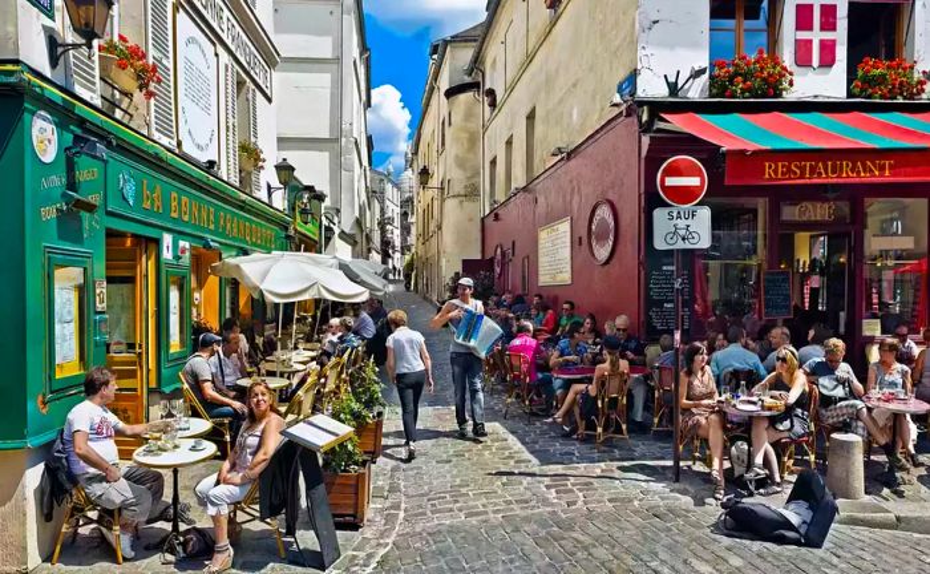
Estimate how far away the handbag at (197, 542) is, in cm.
429.3
